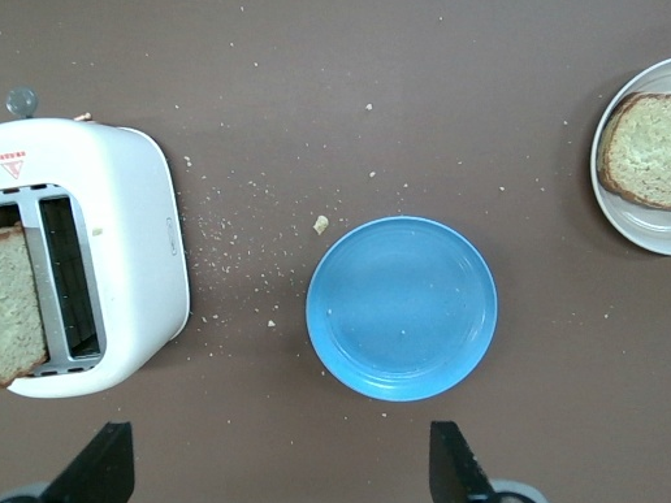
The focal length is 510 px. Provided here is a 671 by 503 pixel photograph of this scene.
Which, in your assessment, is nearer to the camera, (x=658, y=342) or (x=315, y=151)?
(x=315, y=151)

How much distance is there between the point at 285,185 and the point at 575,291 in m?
0.33

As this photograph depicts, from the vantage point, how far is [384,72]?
516 mm

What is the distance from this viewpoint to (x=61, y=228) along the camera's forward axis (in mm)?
400

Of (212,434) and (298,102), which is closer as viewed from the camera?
(298,102)

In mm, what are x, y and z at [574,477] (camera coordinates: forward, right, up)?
(588, 272, -258)

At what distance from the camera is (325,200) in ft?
1.76

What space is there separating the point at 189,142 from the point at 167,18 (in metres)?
0.13

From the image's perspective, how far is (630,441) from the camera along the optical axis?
1.907 ft

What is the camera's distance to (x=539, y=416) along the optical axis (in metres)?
0.58

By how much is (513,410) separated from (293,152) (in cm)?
37.5

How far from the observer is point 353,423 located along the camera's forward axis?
57.5cm

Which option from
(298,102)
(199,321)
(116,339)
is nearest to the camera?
(116,339)

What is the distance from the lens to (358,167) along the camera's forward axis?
53.1cm

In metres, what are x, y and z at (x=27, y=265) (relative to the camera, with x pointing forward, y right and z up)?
(0.380, -0.239, -0.011)

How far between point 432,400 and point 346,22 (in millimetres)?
417

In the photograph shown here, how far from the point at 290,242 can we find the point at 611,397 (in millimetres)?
397

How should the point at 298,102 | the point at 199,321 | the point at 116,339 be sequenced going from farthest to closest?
1. the point at 199,321
2. the point at 298,102
3. the point at 116,339

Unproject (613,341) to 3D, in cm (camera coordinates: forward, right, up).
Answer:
(56.3, 30.4, -9.8)

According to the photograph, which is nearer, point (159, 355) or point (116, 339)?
point (116, 339)

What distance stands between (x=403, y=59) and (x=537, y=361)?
14.09 inches

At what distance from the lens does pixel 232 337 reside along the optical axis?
21.94 inches

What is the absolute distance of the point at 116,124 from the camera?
0.52 meters
